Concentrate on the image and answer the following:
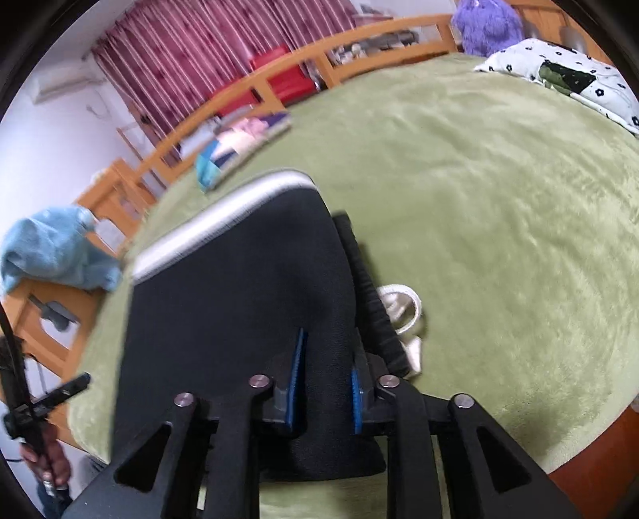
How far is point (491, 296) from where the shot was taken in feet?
0.460

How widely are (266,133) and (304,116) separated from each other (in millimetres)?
177

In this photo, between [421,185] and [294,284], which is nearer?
[294,284]

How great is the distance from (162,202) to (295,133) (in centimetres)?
79.2

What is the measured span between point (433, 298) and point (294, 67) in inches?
88.16

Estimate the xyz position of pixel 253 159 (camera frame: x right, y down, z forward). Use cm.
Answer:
(-20.1, -32.2, 62.9)

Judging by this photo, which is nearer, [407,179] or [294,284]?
[294,284]

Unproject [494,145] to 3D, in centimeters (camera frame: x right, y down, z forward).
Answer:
(21.8, -16.3, 22.9)

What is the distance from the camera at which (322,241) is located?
5.50 inches

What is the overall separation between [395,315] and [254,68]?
7.575 ft

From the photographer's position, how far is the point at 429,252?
0.188 m

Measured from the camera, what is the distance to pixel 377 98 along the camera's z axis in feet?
1.817

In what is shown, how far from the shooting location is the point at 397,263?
19.6 cm

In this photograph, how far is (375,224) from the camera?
0.776 feet

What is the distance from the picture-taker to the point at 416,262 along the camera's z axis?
0.618 ft

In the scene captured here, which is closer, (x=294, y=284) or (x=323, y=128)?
(x=294, y=284)

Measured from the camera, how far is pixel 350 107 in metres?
0.575
